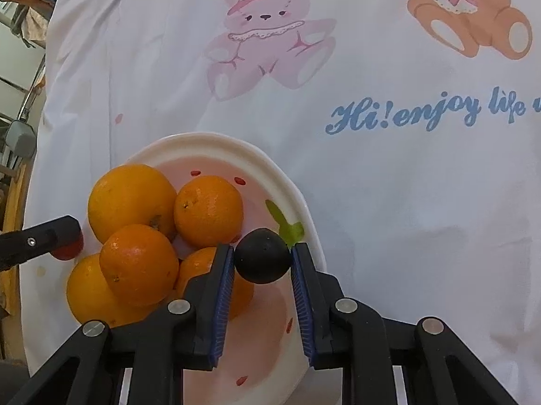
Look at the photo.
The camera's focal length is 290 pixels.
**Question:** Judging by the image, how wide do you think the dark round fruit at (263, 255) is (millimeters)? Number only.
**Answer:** 24

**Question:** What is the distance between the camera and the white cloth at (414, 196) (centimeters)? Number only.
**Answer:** 13.2

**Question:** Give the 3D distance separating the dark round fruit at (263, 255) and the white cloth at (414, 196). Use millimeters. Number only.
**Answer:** 82

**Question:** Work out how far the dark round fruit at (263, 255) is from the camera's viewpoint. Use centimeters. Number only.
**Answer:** 11.5

